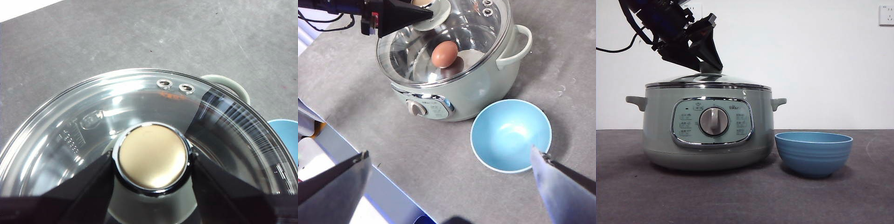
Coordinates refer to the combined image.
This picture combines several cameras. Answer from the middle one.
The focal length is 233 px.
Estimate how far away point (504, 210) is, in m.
0.355
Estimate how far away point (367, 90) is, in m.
0.582
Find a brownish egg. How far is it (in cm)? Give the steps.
Location: (445, 54)
Endpoints: (444, 41), (444, 68)
Span in pixels = 68 − 41 = 27 px
Physical span ≈ 5.0 cm
Depth = focal length × physical span / span in pixels = 233 × 5.0 / 27 = 43.1 cm
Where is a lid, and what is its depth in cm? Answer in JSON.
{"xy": [475, 35], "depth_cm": 47.7}
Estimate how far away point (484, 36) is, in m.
0.465
